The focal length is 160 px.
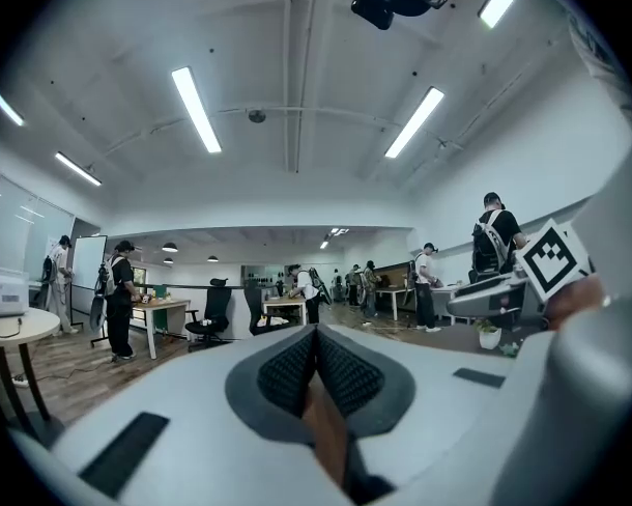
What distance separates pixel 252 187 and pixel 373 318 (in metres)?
4.281

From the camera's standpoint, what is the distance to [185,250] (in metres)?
5.006

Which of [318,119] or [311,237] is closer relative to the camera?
[318,119]

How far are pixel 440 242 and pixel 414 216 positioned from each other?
904 millimetres

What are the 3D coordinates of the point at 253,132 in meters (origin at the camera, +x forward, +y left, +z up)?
(2.143, 1.063, 2.049)

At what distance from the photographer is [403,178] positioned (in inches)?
122.30

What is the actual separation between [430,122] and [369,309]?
4526 millimetres

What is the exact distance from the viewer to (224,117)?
176.2 centimetres

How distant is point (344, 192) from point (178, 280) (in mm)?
6414

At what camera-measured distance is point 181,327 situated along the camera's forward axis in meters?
2.156

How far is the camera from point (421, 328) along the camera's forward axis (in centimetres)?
253.9

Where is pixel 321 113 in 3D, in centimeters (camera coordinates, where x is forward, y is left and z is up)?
(188.6, -9.0, 210.8)

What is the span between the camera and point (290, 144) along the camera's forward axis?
95.87 inches

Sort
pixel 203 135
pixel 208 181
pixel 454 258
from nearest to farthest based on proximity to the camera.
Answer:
pixel 203 135 → pixel 454 258 → pixel 208 181

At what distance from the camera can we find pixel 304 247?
17.913 feet

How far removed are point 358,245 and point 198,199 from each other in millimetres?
5047

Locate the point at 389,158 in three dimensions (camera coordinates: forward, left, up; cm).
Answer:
(267.3, -146.6, 189.3)

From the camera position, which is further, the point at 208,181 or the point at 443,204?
the point at 208,181

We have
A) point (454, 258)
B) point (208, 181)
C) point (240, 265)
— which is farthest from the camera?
point (240, 265)

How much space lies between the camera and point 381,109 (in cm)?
173.3

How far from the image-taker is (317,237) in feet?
17.751

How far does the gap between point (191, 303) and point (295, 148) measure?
332.9 centimetres

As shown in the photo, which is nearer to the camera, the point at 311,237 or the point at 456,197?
the point at 456,197
